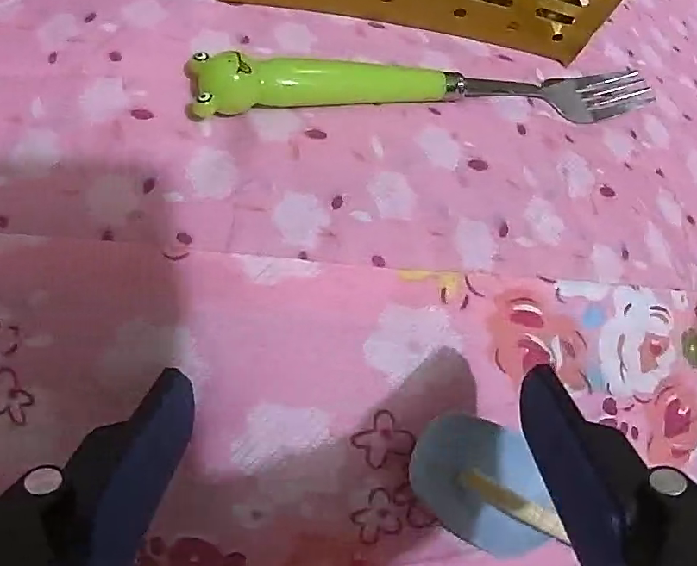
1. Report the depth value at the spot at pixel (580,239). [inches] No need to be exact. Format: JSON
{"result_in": 7}
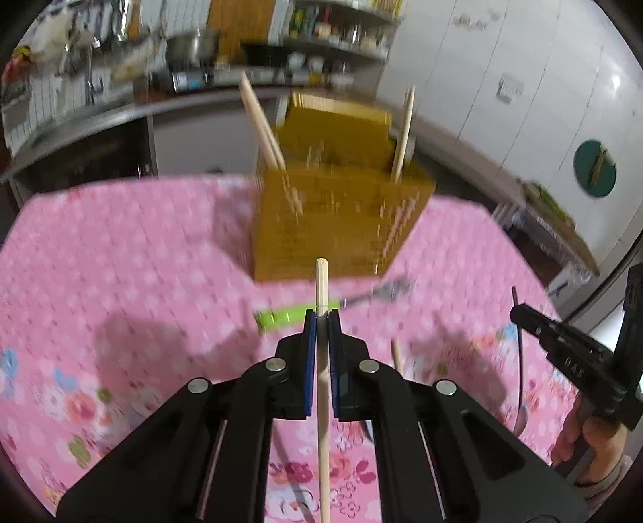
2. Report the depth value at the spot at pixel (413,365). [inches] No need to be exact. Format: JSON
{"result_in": 9}
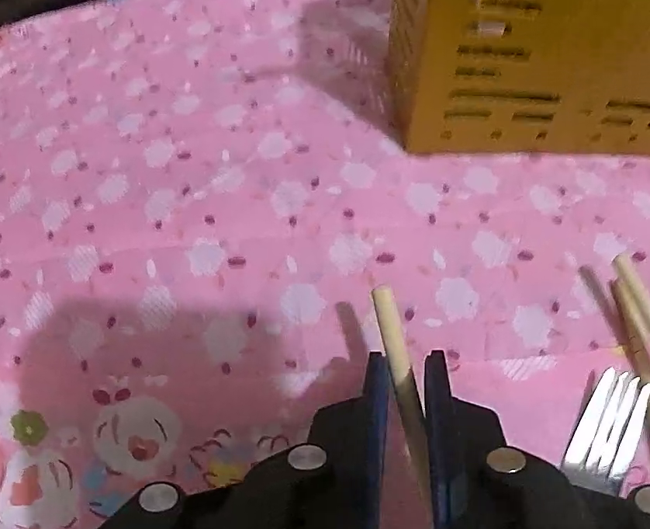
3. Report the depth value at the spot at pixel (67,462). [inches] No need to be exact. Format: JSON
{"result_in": 5}
